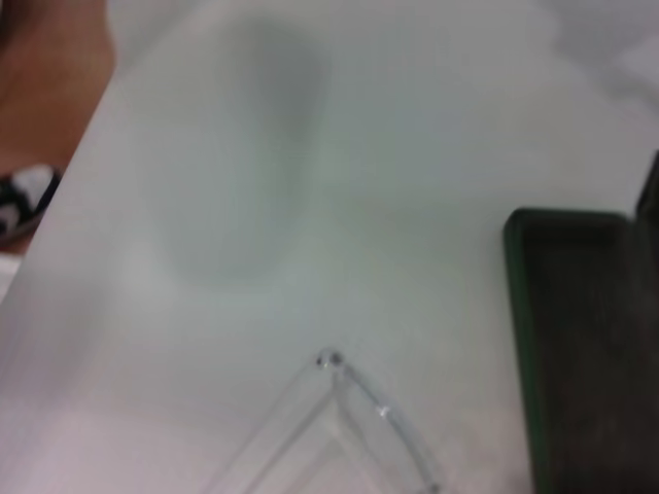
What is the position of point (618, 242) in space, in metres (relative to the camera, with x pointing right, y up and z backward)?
(0.143, 0.003, -0.319)

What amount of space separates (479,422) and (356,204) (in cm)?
12.6

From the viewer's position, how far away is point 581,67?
397mm

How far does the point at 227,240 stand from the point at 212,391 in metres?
0.079

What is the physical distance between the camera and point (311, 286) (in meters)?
0.309

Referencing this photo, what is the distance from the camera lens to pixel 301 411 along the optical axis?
0.281 meters

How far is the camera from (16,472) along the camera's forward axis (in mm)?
261

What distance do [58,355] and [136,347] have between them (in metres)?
0.034

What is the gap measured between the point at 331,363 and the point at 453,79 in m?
0.197

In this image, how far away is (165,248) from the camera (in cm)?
31.4

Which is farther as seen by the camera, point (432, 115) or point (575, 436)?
point (432, 115)

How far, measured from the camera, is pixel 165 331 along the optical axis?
294 mm

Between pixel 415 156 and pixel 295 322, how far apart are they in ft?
0.396

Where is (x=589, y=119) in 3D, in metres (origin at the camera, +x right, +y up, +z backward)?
(0.151, 0.077, -0.375)

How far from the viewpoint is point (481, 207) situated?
1.110ft

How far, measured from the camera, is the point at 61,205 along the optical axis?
1.051 feet

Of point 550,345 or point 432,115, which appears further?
point 432,115

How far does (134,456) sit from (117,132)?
0.178 m

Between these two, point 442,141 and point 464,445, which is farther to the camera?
point 442,141

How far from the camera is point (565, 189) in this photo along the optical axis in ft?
1.142

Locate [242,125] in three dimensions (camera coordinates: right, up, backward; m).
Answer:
(-0.054, 0.071, -0.357)
